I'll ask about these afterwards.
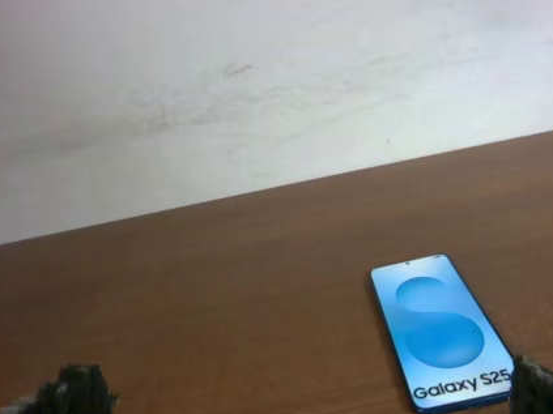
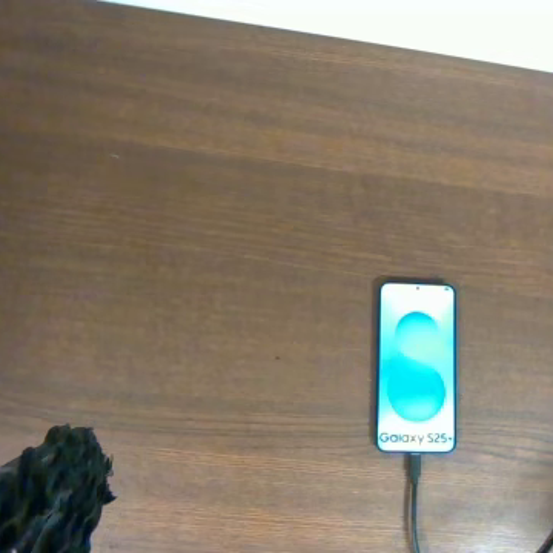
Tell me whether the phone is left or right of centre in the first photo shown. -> Right
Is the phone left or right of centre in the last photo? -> Right
